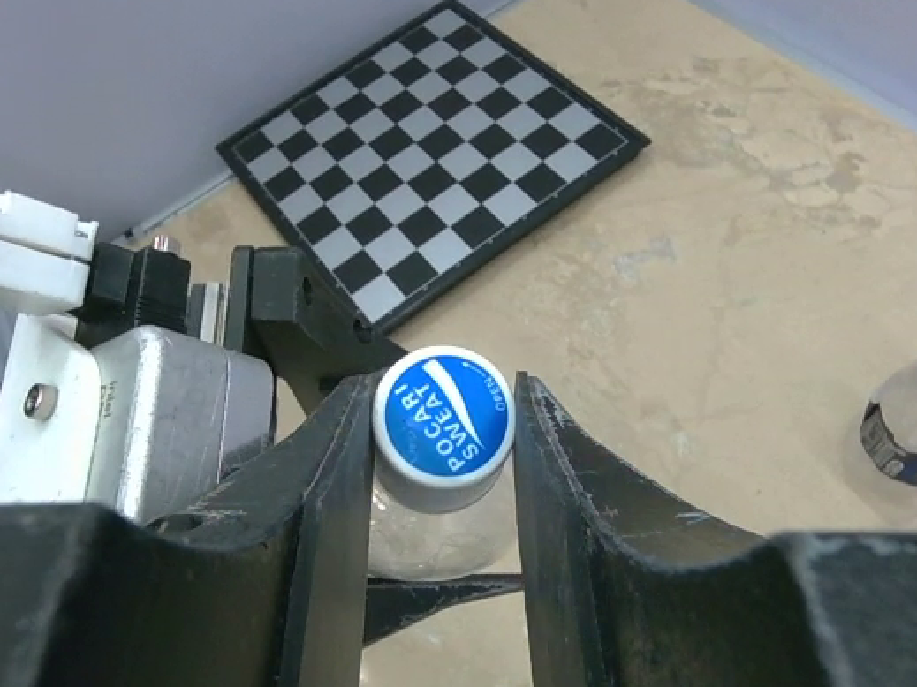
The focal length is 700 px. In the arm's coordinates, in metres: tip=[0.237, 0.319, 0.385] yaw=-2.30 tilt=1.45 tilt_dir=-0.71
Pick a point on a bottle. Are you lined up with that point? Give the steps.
Bottle: at (444, 421)
Where the gripper would land, going straight down: (445, 392)
Error right in the picture ≈ 0.002 m
Error up in the picture ≈ -0.011 m
Picture right, in the arm's axes = (cos(yaw), sin(yaw)) = (cos(-2.30), sin(-2.30)) = (-0.666, -0.746)
Picture up, in the arm's axes = (-sin(yaw), cos(yaw)) = (0.746, -0.666)
Move = error right · picture right + error up · picture up = 0.002 · (-0.666, -0.746) + (-0.011) · (0.746, -0.666) = (-0.010, 0.006) m
Goal = tip + move = (0.237, 0.319) + (-0.010, 0.006) = (0.227, 0.325) m
Length of the move = √((-0.010)² + 0.006²) = 0.012 m
Lined up (within 0.02 m)? 0.012 < 0.02, so yes
